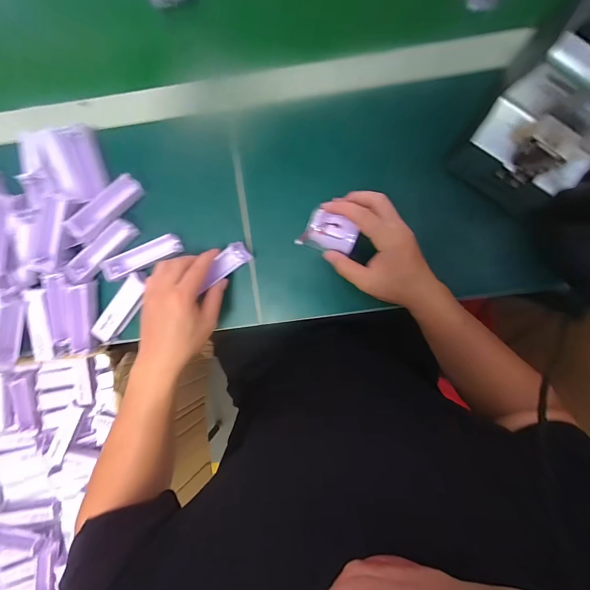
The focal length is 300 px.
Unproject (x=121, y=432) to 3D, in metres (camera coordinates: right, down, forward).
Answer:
(-0.203, 0.161, 0.357)

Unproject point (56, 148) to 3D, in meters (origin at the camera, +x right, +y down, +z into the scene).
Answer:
(-0.307, -0.189, 0.393)

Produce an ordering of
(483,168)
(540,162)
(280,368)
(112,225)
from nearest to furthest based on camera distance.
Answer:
(540,162) → (483,168) → (112,225) → (280,368)

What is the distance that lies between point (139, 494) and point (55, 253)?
0.31 meters

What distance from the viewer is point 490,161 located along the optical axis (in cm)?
34.9

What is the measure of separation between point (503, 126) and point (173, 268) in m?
0.40

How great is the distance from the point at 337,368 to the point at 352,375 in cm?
3.3

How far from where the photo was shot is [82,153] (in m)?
0.41

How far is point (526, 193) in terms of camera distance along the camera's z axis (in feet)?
1.20

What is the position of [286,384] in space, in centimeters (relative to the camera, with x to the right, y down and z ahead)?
(-1.7, 17.8, 60.4)

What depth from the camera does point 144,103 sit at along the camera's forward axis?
43.3 centimetres

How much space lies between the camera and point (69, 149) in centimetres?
39.7

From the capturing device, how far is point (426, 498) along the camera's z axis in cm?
41.9

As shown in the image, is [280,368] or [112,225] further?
[280,368]

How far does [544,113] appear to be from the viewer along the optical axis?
1.014ft

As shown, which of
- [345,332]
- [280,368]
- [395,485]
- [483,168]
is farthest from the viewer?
[280,368]

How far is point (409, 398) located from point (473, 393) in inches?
3.36

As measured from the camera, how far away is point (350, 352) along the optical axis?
1.776 feet

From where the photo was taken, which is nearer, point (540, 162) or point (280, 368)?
point (540, 162)

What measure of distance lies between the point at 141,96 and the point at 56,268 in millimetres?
265

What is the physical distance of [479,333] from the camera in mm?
382

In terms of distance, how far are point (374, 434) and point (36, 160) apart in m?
0.63

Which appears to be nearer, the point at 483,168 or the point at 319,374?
the point at 483,168
